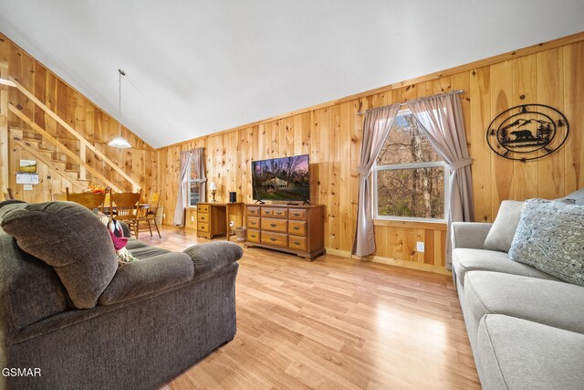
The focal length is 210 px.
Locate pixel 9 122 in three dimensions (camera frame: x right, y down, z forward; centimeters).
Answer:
(-578, -148, 432)

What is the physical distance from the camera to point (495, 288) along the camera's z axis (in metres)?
1.03

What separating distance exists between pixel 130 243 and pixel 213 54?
2.69 m

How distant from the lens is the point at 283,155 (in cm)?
376

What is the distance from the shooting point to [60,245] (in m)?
0.70

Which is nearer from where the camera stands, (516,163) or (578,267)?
(578,267)

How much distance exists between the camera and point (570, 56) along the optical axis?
1.96m

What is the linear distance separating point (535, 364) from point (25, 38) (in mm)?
7681

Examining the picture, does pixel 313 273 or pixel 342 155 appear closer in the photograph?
pixel 313 273

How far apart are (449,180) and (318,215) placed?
1.70 metres

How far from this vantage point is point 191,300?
114cm

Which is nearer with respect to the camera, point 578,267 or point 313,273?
point 578,267

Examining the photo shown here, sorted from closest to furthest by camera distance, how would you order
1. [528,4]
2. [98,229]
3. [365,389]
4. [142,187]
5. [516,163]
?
[98,229]
[365,389]
[528,4]
[516,163]
[142,187]

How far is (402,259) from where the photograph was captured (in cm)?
273

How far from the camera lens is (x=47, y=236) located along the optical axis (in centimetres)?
69

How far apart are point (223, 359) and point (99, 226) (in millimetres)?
997

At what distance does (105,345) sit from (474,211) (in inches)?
126

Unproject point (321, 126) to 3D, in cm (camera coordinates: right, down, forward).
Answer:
(47, -109, 337)

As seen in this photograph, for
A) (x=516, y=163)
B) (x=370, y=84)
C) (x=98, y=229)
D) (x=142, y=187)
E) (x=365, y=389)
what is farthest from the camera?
(x=142, y=187)

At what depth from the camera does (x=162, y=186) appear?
6266mm

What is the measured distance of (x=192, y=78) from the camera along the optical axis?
3529 millimetres

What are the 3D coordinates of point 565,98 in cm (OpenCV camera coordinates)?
(257, -91, 198)

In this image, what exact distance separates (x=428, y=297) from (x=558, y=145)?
6.26ft
